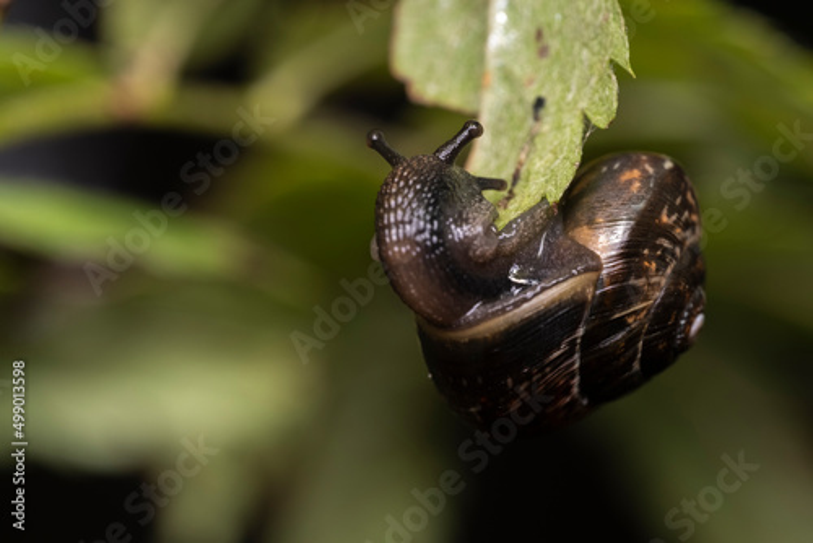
The snail shell at column 543, row 280 — depth? Use centimeters. -> 8.4 cm
How far into the scene is pixel column 576, row 17, counting from the camera? Use centimeters. -> 7.5 cm
Compute the depth of pixel column 659, row 210 in camera coordinates. Use centimeters. -> 8.5 cm
Please report the distance between the lens and pixel column 426, row 7. Use centimeters. -> 8.7 cm
Please estimate how far pixel column 576, row 17 lies from the snail shell at column 543, row 280. Use centimeters. -> 1.7 cm
Next, the distance between pixel column 659, row 210 and pixel column 508, row 158. Use centimeters. -> 1.2 cm
